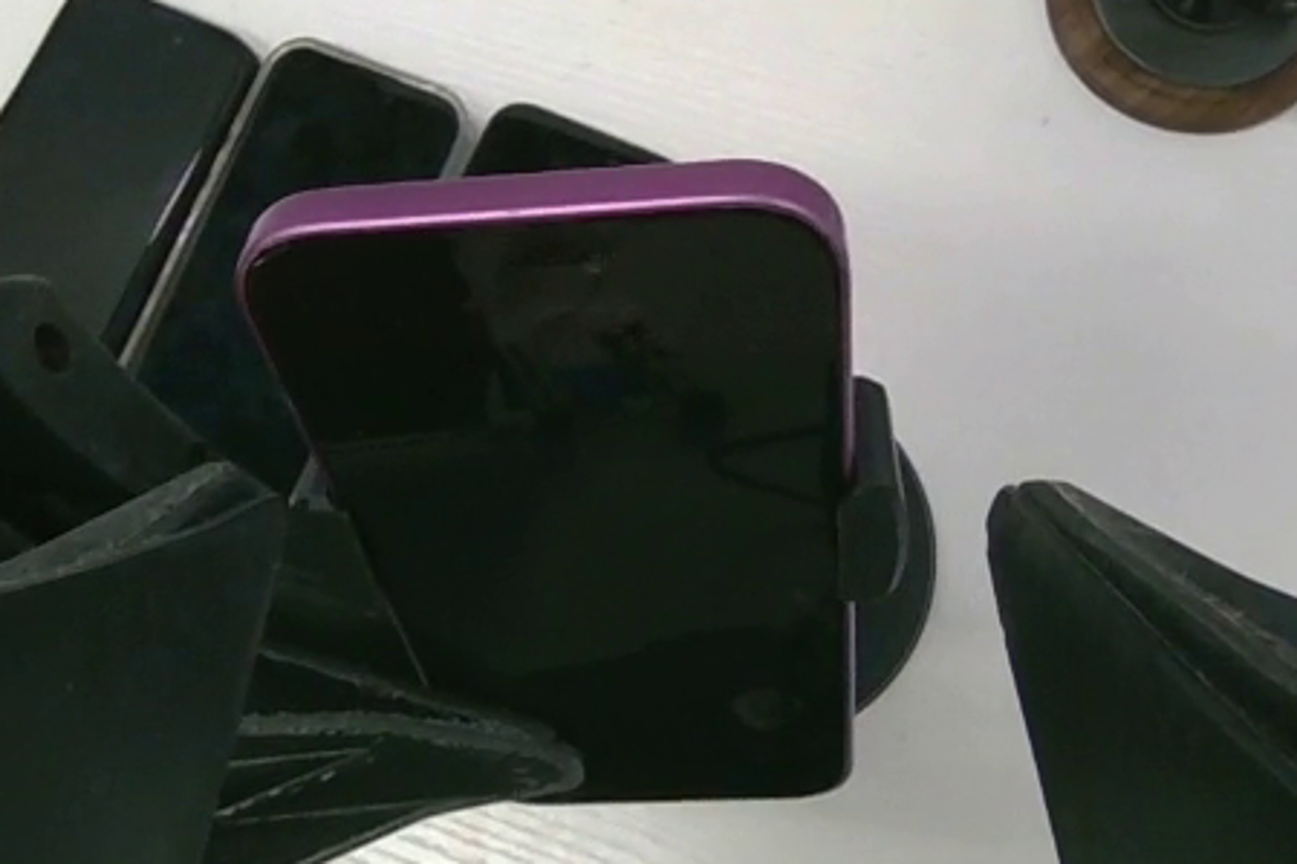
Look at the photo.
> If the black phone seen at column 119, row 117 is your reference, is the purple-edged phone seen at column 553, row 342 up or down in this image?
Down.
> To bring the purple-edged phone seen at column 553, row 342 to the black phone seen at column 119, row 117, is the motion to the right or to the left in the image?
Left.
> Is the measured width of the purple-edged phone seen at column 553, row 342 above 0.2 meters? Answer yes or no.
No.
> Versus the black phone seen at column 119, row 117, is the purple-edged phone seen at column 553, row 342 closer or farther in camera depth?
Closer.
